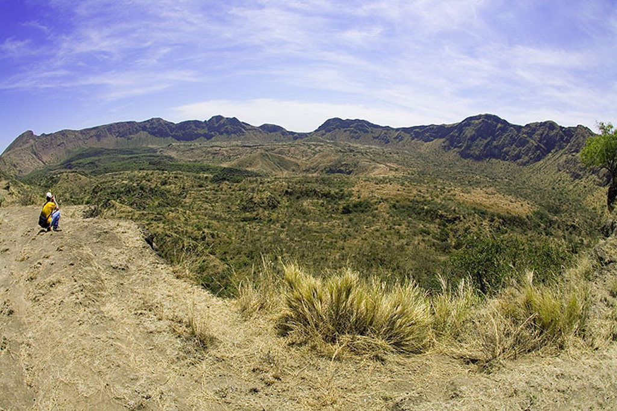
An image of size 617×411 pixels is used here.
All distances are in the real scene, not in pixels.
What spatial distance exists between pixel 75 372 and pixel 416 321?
4086 millimetres

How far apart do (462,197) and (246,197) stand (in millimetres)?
32788

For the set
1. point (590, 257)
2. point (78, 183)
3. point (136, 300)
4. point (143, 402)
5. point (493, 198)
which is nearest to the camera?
point (143, 402)

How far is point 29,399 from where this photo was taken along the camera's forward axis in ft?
10.6

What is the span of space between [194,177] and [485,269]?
5704 centimetres

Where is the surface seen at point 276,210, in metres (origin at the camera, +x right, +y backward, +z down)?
(-4.46, -43.84, 0.68)

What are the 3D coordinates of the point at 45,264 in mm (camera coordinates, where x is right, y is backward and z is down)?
(-5044, -5957, 1132)

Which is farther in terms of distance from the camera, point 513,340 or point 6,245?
point 6,245

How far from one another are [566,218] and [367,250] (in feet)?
111

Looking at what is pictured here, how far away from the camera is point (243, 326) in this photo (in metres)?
4.56

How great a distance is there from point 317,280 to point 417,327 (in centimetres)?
154

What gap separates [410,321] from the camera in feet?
13.4

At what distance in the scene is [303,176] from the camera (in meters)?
76.7

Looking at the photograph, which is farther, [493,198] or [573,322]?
[493,198]

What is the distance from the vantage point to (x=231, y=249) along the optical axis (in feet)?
94.8

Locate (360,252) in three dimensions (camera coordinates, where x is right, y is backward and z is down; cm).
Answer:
(461, -2750, 416)

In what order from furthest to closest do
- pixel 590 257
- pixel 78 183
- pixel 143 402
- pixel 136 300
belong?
pixel 78 183 → pixel 590 257 → pixel 136 300 → pixel 143 402

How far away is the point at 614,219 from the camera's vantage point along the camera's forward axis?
1100 centimetres

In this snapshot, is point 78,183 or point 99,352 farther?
point 78,183

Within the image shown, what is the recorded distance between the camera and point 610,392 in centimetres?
278

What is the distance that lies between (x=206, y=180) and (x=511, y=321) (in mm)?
61873

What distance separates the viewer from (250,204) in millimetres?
44656

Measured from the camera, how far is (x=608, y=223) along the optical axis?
11.5 meters
